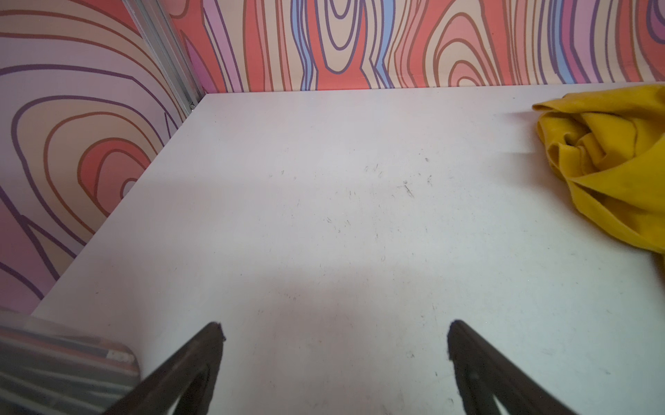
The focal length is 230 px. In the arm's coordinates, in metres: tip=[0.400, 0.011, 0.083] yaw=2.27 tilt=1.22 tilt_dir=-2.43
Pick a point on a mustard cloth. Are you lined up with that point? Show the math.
Mustard cloth: at (601, 130)
Going straight down, the gripper lands at: (336, 373)
Error right in the image ≈ 0.233 m
Error up in the image ≈ 0.151 m
Image right, in the arm's axes = (cos(yaw), sin(yaw)) = (cos(2.27), sin(2.27)) = (-0.644, 0.765)
Image up, in the arm's axes = (-sin(yaw), cos(yaw)) = (-0.765, -0.644)
Move = error right · image right + error up · image up = 0.233 · (-0.644, 0.765) + 0.151 · (-0.765, -0.644) = (-0.266, 0.081) m
Target = tip + move = (0.400, 0.011) + (-0.266, 0.081) = (0.134, 0.092) m
Distance to move = √((-0.266)² + 0.081²) = 0.278 m
Lined up (within 0.02 m)? 0.278 ≥ 0.02, so no
